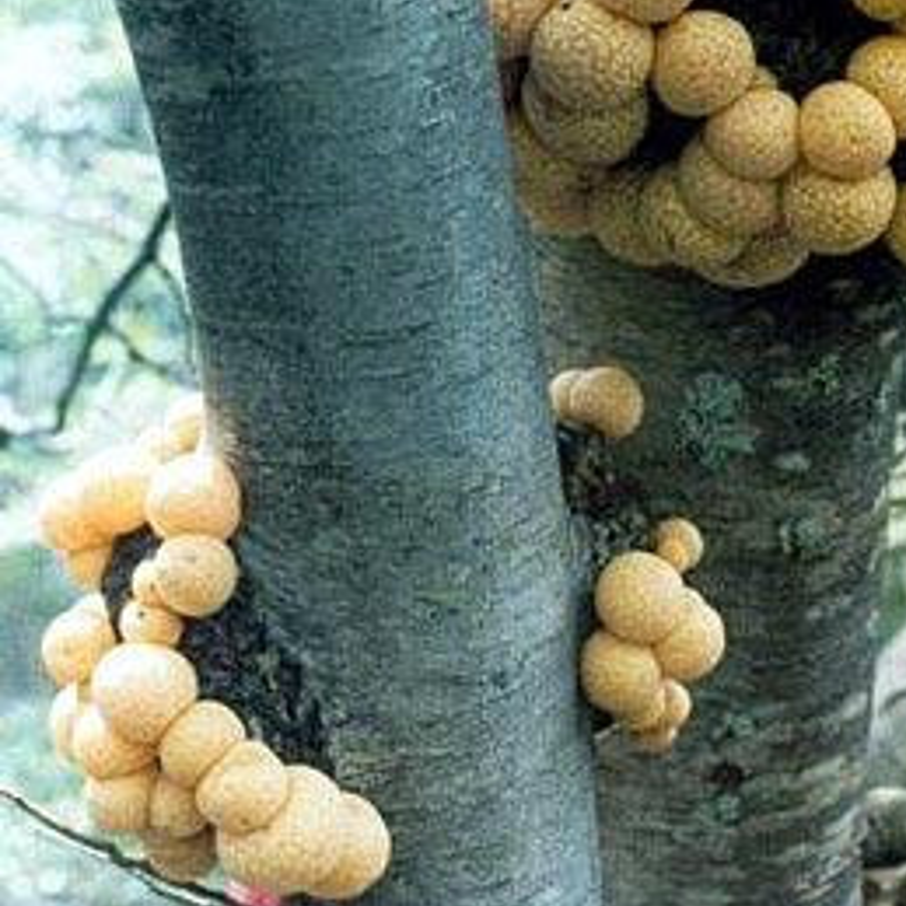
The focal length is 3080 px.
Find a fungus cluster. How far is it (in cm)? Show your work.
Location: (159, 687)
Endpoints: (92, 456), (274, 893)
Size in the image = √((274 - 92)² + (893 - 456)²) = 473 px
Actual size ≈ 12.4 cm
Distance from the camera = focal length · actual size / size in the image = 3080 · 12.4 / 473 = 80.7 cm
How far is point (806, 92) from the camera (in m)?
0.847
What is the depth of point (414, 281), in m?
0.765
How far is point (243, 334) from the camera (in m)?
0.773
